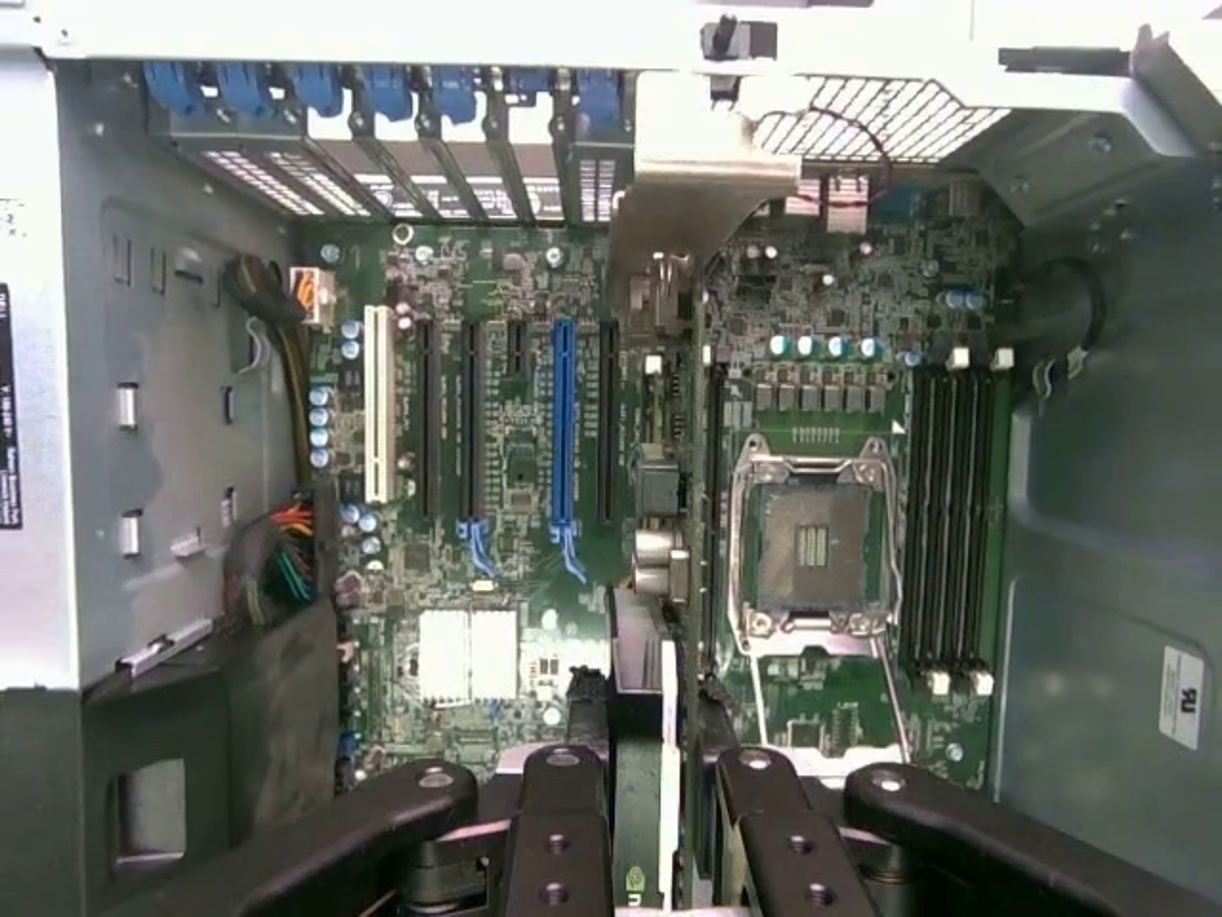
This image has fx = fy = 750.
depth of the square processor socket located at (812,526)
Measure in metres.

Approximately 0.347 metres.

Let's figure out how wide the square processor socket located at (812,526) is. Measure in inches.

About 2.0 inches.

